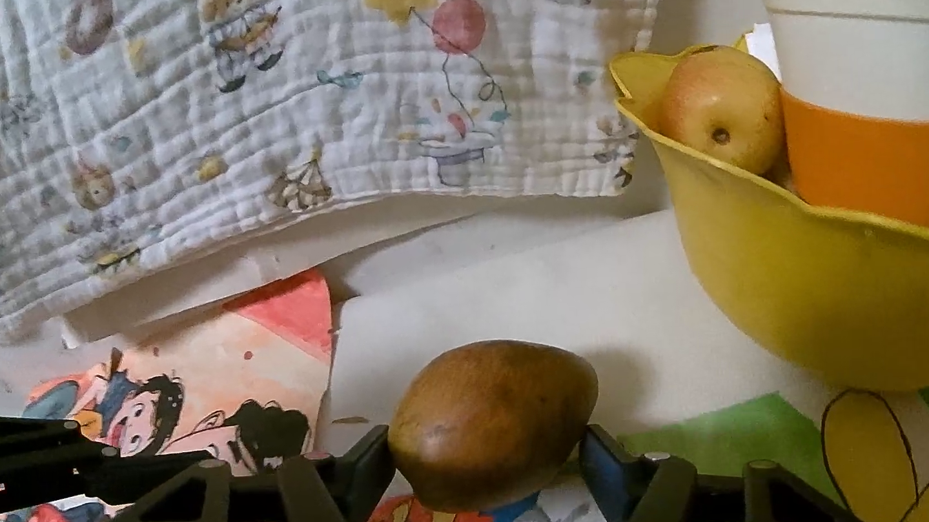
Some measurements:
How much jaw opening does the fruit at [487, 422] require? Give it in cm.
6.3 centimeters
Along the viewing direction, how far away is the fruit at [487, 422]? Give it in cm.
11.9 centimeters
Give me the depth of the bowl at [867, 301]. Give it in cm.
10.4 centimeters
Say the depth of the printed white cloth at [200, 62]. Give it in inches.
6.8 inches
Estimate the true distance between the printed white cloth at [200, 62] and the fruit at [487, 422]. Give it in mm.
206 millimeters
